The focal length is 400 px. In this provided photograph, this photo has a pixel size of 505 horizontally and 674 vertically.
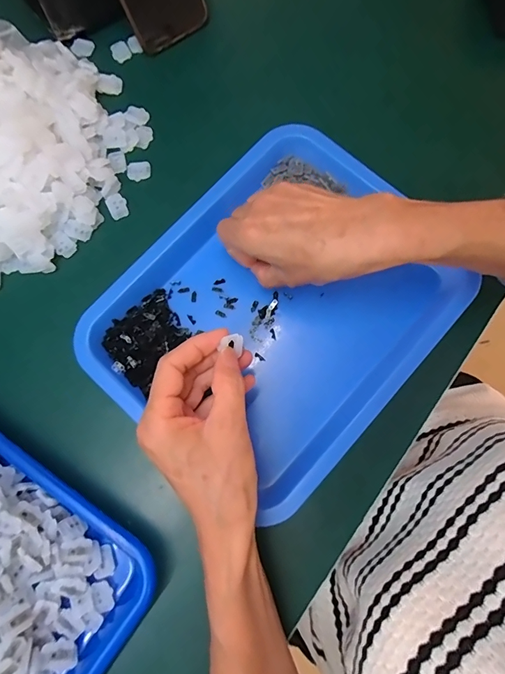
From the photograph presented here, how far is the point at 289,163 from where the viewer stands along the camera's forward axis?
368 mm

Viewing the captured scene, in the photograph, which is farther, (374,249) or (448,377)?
(448,377)

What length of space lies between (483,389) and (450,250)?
276 millimetres

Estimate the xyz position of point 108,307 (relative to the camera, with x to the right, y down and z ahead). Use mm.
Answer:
(-120, -25, 336)

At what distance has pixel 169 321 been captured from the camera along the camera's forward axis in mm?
344

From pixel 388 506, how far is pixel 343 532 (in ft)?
0.14

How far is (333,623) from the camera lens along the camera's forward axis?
1.174 ft

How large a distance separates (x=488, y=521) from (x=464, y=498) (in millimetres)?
24

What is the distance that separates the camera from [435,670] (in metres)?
0.19

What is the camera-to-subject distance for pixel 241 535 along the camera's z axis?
0.768 feet

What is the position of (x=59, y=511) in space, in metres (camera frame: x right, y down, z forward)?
(-0.145, 0.131, 0.304)

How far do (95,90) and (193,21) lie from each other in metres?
0.12

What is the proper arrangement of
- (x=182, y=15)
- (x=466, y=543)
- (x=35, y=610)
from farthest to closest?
(x=182, y=15) → (x=35, y=610) → (x=466, y=543)

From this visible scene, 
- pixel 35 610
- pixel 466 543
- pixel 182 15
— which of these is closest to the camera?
pixel 466 543

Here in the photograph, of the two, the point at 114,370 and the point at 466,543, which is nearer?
the point at 466,543

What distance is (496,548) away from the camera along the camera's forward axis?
210mm

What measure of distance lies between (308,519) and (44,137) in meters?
0.39

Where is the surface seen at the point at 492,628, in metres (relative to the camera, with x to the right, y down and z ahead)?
(0.113, 0.137, 0.190)

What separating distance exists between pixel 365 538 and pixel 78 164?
15.62 inches

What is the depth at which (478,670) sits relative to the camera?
182 millimetres

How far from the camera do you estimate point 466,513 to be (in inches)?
9.21

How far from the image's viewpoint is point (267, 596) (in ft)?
0.87
